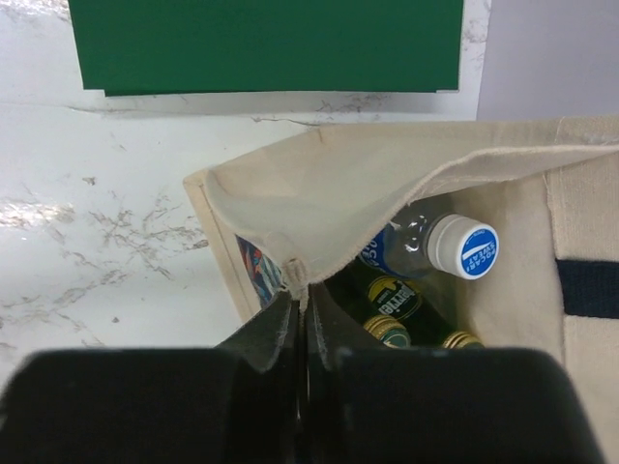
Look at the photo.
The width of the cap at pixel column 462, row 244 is 35 millimetres.
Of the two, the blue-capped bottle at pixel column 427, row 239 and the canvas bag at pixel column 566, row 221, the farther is the blue-capped bottle.
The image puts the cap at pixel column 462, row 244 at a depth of 185 millimetres.
